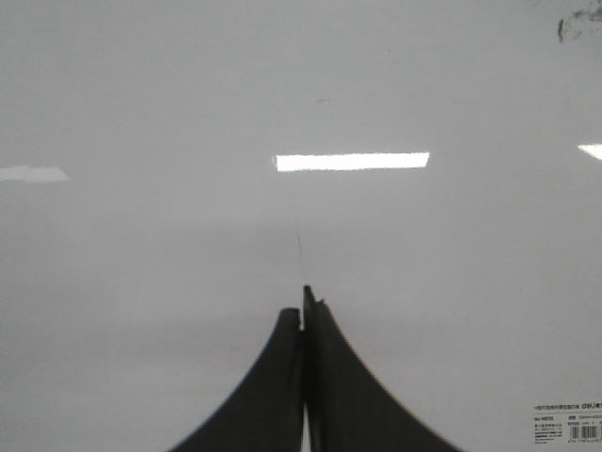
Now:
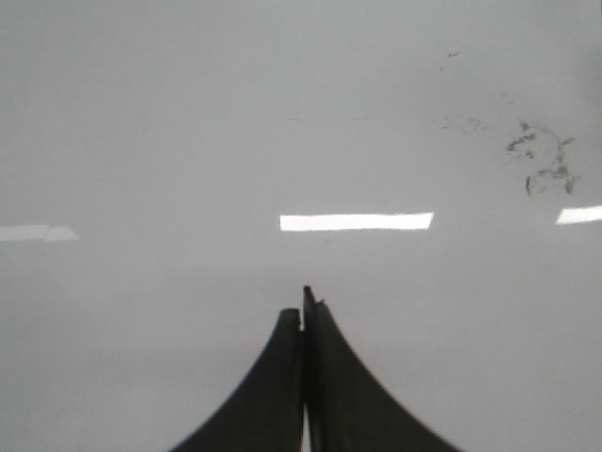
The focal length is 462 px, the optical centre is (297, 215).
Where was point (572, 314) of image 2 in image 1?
out of view
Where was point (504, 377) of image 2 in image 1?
[521, 255]
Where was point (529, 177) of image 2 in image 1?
[562, 21]
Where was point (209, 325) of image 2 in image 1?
[181, 201]
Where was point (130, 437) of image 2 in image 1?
[96, 327]
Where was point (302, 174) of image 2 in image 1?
[288, 19]
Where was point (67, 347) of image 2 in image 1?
[18, 228]
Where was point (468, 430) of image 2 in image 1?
[478, 315]
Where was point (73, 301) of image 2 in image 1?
[22, 176]
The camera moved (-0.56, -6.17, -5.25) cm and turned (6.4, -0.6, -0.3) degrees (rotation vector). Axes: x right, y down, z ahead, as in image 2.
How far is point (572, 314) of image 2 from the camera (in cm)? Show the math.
Same point in image 1: out of view, so can't triangulate
Depth by eye ~ 36.0 cm
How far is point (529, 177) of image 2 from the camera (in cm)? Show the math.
Same point in image 1: (562, 21)
Lens distortion: small
Without the rotation = (562, 21) rotated by (-6.4, 0.6, 0.3) degrees = (559, 80)
Disparity in y = 80 - 177 = -97 px
Pixels from centre = 80 - 215 = -135 px
Depth = (focal length * move down - pixels from centre * move ahead) / disparity = (462 * (-6.17) - (-135) * (-5.25)) / (-97) = (-2850.54 - 708.75) / (-97) = -3559.29 / (-97) = 36.7 cm
